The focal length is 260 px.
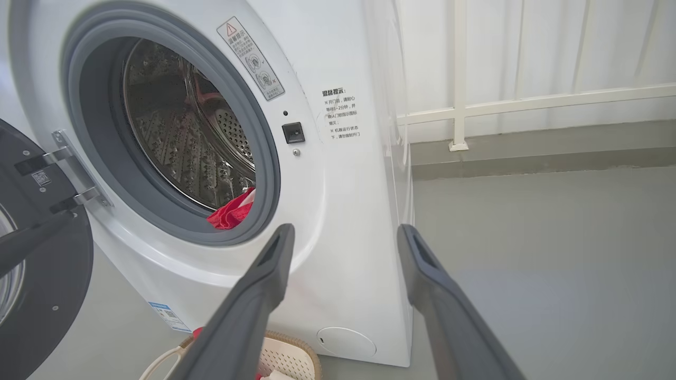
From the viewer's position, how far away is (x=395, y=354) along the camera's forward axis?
15.73 inches

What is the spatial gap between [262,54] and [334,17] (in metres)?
0.078

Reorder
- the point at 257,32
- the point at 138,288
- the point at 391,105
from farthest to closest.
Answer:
the point at 138,288 > the point at 391,105 > the point at 257,32

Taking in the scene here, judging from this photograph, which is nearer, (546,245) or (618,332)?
(618,332)

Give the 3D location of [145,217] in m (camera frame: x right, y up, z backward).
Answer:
(-0.310, -0.047, -0.415)

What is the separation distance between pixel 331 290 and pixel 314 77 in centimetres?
26.8

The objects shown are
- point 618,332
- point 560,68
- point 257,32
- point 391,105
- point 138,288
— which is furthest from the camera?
point 560,68

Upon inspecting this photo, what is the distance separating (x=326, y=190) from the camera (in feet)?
0.904

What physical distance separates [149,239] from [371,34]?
1.564 ft

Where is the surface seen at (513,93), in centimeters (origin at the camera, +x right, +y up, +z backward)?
(57.7, 31.2, -83.6)

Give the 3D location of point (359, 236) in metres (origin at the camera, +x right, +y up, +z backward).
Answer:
(0.026, -0.053, -0.291)

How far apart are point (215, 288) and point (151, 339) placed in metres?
0.353

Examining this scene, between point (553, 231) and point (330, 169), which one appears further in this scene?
point (553, 231)

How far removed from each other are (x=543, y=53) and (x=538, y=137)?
0.896 ft

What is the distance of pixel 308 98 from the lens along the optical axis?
0.227 m

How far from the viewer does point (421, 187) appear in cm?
89.1

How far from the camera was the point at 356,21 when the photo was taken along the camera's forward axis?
18.9 cm

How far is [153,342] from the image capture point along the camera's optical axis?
596 millimetres

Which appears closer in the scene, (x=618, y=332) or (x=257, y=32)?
(x=257, y=32)

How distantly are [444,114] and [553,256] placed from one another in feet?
1.658

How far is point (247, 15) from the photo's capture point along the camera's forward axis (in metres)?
0.219

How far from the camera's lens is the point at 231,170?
67.4 cm

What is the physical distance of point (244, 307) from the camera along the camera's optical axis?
0.063 meters
